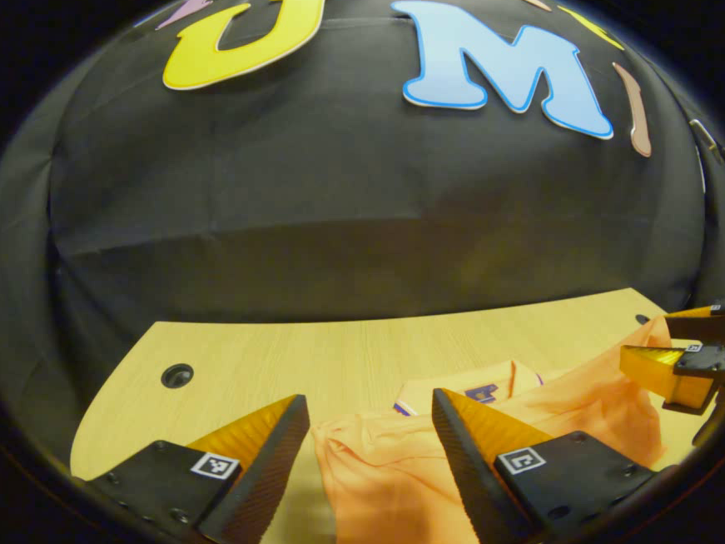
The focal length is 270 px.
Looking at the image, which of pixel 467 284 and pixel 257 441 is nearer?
pixel 257 441

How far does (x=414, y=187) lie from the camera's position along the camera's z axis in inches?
13.36

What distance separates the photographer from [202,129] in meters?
0.30

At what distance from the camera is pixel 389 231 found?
14.41 inches

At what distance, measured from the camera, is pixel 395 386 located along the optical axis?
0.29m

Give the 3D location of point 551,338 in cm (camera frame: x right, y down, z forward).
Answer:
(31.1, 12.3, 34.5)

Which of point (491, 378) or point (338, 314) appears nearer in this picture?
point (491, 378)

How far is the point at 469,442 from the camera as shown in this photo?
7.8 centimetres

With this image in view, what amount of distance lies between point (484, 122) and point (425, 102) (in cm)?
9.0

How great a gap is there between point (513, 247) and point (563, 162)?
197mm

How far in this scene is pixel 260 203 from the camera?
34.5 centimetres

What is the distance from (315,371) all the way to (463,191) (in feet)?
1.13

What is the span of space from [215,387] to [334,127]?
41.7cm

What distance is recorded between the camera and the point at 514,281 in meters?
0.42

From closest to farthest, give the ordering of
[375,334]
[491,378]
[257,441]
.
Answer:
[257,441]
[491,378]
[375,334]

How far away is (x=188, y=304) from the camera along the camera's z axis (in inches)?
16.24

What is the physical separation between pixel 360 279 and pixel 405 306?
95 mm

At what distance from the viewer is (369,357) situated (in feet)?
1.14

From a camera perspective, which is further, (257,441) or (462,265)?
(462,265)

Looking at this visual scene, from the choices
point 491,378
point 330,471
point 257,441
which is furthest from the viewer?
point 491,378

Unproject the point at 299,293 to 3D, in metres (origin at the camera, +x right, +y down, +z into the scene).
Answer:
(-0.100, 0.038, 0.410)

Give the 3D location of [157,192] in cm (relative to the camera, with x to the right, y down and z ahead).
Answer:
(-33.7, -15.2, 32.3)

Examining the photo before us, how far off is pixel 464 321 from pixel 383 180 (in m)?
0.28
